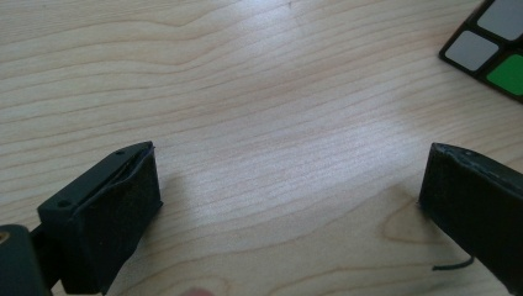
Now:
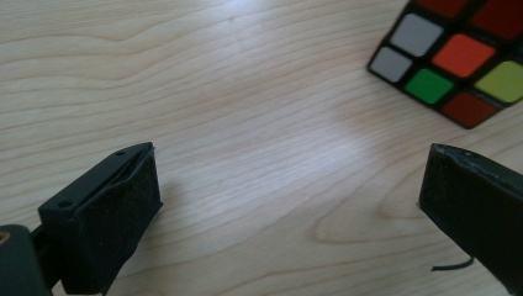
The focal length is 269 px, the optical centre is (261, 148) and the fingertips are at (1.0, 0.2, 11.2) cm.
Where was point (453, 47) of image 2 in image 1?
out of view
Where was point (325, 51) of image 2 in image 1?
[392, 37]
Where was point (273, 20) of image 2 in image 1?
[334, 4]
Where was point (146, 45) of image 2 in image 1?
[205, 30]
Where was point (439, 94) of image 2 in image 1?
out of view
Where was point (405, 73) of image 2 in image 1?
[488, 60]
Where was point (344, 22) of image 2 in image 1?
[413, 6]
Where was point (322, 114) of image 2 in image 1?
[389, 104]
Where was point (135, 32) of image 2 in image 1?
[194, 17]
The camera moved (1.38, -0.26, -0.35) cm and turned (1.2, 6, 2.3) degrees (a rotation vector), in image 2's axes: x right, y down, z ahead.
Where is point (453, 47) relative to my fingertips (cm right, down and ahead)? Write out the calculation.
Same point in image 1: out of view, so can't triangulate
Estimated depth ≈ 10.1 cm
Right of the camera = (x - centre x) * depth / focal length = (453 - 261) * 10.1 / 269 = 7.2 cm
Down from the camera = (y - centre y) * depth / focal length = (47 - 148) * 10.1 / 269 = -3.8 cm
From the fingertips = (right, down, depth) - fingertips = (7.2, -3.8, 10.1) - (1.0, 0.2, 11.2) = (6.2, -4.0, -1.1) cm
Between the fingers? no
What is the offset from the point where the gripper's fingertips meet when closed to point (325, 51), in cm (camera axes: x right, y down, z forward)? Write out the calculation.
Same point in image 1: (392, 37)
Lens distortion: small
Without the rotation = (392, 37) rotated by (-1.2, -6, -2.3) degrees = (354, 44)
Shift in x = 354 - 325 = 29 px
Pixels from centre = 354 - 261 = 93 px
Depth = (focal length * move right - pixels from centre * move ahead) / shift = (269 * 1.38 - 93 * (-0.35)) / 29 = (371.22 - (-32.55)) / 29 = 403.77 / 29 = 13.9 cm
Right of the camera = (x - centre x) * depth / focal length = (325 - 261) * 13.9 / 269 = 3.3 cm
Down from the camera = (y - centre y) * depth / focal length = (51 - 148) * 13.9 / 269 = -5.0 cm
From the fingertips = (right, down, depth) - fingertips = (3.3, -5.0, 13.9) - (1.0, 0.2, 11.2) = (2.3, -5.2, 2.7) cm
Between the fingers? no
